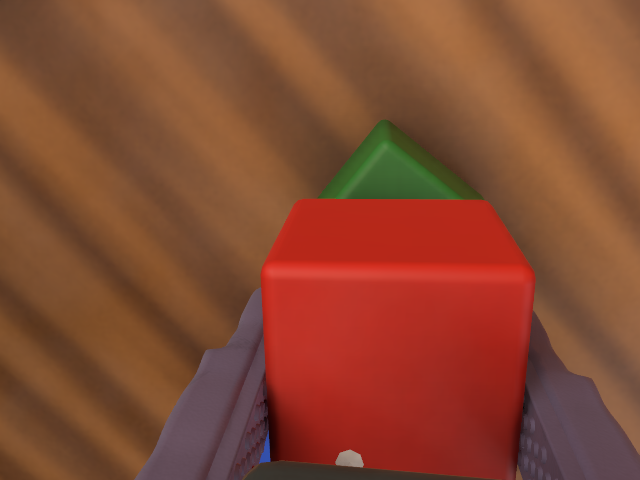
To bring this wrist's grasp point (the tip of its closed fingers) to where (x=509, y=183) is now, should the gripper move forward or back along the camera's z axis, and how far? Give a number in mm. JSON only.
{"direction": "forward", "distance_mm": 62}

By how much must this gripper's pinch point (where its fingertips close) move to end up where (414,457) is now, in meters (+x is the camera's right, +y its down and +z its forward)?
(0.000, 0.021, -0.045)

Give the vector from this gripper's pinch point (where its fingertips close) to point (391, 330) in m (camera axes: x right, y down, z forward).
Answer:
(-0.006, -0.005, -0.054)

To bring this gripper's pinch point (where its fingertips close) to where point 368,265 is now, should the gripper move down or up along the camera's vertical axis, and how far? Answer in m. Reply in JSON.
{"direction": "up", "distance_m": 0.017}

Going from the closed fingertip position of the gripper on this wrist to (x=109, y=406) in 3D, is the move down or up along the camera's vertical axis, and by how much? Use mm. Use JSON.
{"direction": "down", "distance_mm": 53}

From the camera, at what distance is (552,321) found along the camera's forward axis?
244 mm

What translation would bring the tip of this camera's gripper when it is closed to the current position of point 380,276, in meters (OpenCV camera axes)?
(-0.008, -0.015, -0.057)

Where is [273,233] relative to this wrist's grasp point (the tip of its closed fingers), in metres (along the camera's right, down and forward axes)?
(-0.037, -0.024, 0.076)

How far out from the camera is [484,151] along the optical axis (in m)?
0.23

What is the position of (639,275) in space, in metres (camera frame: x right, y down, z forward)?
(0.123, 0.014, 0.235)

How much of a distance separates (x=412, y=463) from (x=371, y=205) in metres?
0.06

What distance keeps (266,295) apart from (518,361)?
0.05m

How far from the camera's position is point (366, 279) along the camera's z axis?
0.11 metres

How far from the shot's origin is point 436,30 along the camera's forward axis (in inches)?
8.40

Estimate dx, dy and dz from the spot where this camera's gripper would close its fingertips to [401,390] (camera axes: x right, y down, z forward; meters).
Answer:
(-0.003, 0.007, -0.050)

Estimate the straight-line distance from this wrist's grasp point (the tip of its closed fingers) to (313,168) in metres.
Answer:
0.09

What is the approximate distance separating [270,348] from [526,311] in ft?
0.15

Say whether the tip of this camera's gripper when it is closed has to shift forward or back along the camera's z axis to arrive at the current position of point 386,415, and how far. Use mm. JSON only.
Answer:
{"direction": "back", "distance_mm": 48}

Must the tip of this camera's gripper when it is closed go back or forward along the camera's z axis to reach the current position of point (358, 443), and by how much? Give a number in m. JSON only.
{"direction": "back", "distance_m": 0.045}

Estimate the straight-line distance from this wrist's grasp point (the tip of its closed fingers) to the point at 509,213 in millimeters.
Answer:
90
